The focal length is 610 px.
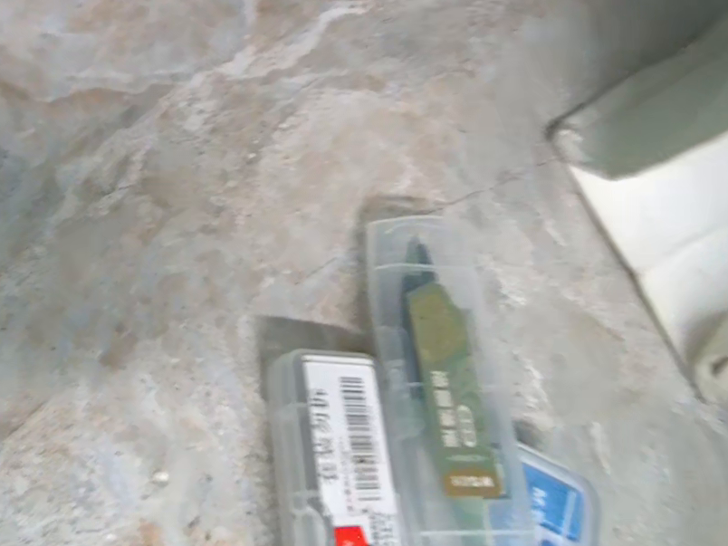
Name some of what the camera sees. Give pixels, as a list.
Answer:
- clear case (347, 499)

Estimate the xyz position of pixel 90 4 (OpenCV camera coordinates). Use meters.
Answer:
(-0.108, -0.102, 0.221)

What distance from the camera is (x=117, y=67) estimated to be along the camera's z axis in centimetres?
22.4

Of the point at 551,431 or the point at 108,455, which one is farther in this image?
the point at 551,431

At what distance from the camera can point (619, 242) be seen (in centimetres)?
36.0

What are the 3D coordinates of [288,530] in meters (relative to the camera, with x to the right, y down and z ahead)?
(-0.028, 0.082, 0.217)

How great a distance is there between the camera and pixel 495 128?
1.103ft

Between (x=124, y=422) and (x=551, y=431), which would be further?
(x=551, y=431)

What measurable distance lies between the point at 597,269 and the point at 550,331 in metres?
0.047

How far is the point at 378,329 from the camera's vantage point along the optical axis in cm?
25.6

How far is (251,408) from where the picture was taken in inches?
9.15

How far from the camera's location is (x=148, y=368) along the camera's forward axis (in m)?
0.211

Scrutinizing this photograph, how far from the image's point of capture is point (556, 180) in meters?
0.352

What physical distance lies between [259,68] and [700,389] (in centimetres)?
26.2

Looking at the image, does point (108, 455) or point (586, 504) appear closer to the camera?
point (108, 455)

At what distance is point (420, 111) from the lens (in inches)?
12.23

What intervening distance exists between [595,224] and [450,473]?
0.169 metres

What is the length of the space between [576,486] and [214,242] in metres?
0.170
